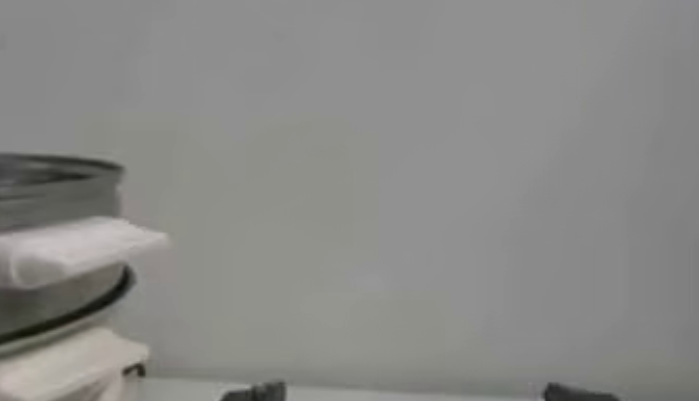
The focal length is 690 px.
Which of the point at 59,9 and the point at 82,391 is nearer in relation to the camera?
the point at 82,391

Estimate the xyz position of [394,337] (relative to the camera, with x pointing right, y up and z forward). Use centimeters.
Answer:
(4.3, -13.0, 64.5)

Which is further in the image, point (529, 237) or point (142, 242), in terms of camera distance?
point (529, 237)

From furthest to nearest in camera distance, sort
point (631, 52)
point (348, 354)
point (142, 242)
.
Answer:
1. point (348, 354)
2. point (631, 52)
3. point (142, 242)

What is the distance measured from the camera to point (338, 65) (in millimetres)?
626

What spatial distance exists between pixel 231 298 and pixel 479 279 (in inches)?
9.32

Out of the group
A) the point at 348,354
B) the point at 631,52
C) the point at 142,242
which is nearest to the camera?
the point at 142,242

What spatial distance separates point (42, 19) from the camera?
26.42 inches

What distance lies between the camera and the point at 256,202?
653mm

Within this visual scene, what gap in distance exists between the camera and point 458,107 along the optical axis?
0.617m

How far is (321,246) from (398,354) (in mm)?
125

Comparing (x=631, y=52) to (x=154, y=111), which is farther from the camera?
(x=154, y=111)

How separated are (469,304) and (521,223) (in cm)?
8.9

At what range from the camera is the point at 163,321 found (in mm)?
680

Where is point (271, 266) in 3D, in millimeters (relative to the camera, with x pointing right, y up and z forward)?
(-73, -64, 657)

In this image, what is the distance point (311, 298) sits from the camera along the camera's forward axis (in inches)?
25.77

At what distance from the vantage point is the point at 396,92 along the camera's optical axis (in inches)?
24.52

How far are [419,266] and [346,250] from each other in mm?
70

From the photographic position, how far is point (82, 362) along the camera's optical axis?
33.6 cm

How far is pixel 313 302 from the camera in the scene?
655mm

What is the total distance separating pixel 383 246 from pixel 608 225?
204 mm

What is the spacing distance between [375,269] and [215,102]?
212 millimetres

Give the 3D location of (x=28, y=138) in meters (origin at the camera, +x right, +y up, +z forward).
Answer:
(-0.308, 0.059, 0.683)
